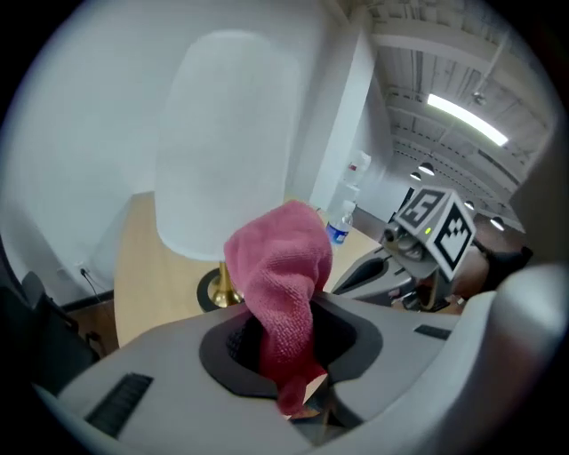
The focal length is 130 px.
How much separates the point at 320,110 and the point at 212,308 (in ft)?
4.825

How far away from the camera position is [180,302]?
0.729 feet

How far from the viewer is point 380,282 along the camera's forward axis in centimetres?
12.1

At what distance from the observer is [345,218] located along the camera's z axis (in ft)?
1.020

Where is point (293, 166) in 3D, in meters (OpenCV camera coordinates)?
(0.077, -0.569, 1.256)

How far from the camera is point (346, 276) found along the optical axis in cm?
17.6

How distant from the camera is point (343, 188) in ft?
5.596

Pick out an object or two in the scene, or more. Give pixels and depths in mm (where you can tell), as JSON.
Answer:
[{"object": "pink cloth", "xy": [283, 285], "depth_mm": 75}, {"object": "white shade", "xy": [227, 141]}]

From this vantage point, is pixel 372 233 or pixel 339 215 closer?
pixel 339 215

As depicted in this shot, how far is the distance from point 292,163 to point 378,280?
1.273 metres

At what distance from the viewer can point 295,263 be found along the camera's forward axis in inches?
3.36

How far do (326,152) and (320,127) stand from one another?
0.235 m

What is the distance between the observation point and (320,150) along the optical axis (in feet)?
3.598

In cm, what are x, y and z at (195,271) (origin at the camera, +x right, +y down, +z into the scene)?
(-23.5, 12.2, 29.8)

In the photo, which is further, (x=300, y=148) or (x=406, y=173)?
(x=406, y=173)

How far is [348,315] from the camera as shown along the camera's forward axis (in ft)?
0.203

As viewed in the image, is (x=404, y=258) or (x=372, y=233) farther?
(x=372, y=233)

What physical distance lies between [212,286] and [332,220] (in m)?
0.328
